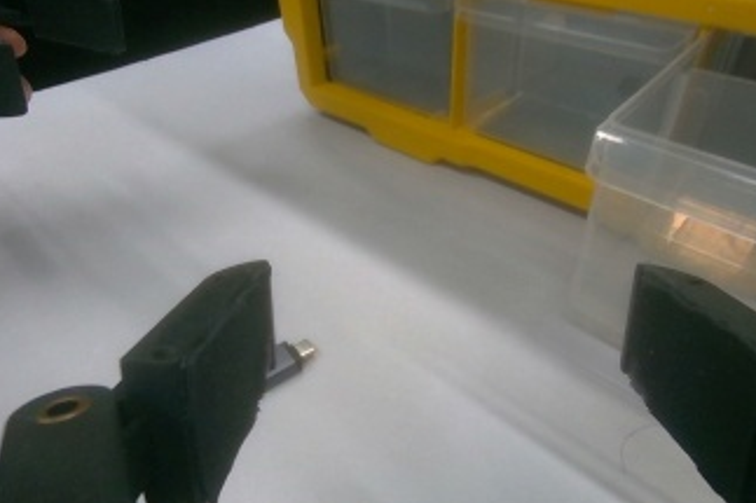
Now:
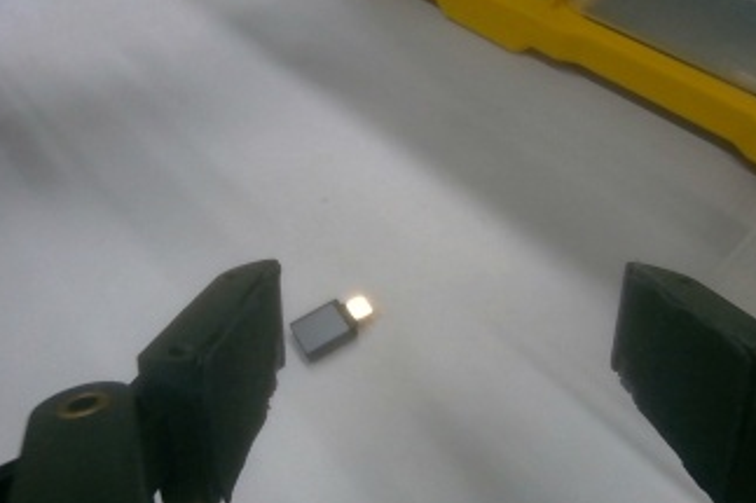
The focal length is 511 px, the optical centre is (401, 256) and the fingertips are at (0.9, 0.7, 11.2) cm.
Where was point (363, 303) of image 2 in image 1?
[307, 344]
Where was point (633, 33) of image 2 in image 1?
[515, 144]
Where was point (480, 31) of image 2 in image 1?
[402, 150]
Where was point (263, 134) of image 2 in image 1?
[229, 230]
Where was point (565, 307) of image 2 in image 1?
[482, 344]
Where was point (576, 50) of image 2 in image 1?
[474, 157]
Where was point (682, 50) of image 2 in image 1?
[551, 153]
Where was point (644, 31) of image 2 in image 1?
[524, 142]
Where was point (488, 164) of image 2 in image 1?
[411, 242]
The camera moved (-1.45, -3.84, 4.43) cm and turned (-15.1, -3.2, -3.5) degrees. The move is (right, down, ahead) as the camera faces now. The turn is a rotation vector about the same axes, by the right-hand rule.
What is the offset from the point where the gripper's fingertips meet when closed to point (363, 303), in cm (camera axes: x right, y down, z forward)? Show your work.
Match in image 1: (307, 344)
Lens distortion: small
With the camera's turn undone = (307, 344) rotated by (15.1, 3.2, 3.5) degrees = (336, 203)
Shift in y = 203 − 303 = -100 px
Pixels from centre = 203 − 256 = -53 px
Depth = (focal length × move down − pixels from centre × move ahead) ÷ shift = (511 × (-3.84) − (-53) × 4.43) ÷ (-100) = (-1962.24 − (-234.79)) ÷ (-100) = -1727.45 ÷ (-100) = 17.3 cm
Right of the camera = (x − centre x) × depth ÷ focal length = (363 − 401) × 17.3 ÷ 511 = -1.3 cm
Down from the camera = (y − centre y) × depth ÷ focal length = (303 − 256) × 17.3 ÷ 511 = 1.6 cm
Offset = (right, down, depth) − fingertips = (-1.3, 1.6, 17.3) − (0.9, 0.7, 11.2) = (-2.2, 0.9, 6.1) cm
Between the fingers? no
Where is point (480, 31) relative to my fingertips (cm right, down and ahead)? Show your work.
Match in image 1: (402, 150)
Lens distortion: small
With the camera's turn undone = (402, 150) rotated by (15.1, 3.2, 3.5) degrees = (444, -1)
Shift in x = 444 − 480 = -36 px
Pixels from centre = 444 − 401 = 43 px
Depth = (focal length × move right − pixels from centre × move ahead) ÷ shift = (511 × (-1.45) − 43 × 4.43) ÷ (-36) = (-740.95 − 190.49) ÷ (-36) = -931.44 ÷ (-36) = 25.9 cm
Right of the camera = (x − centre x) × depth ÷ focal length = (480 − 401) × 25.9 ÷ 511 = 4.0 cm
Down from the camera = (y − centre y) × depth ÷ focal length = (31 − 256) × 25.9 ÷ 511 = -11.4 cm
Offset = (right, down, depth) − fingertips = (4.0, -11.4, 25.9) − (0.9, 0.7, 11.2) = (3.1, -12.1, 14.7) cm
Between the fingers? no
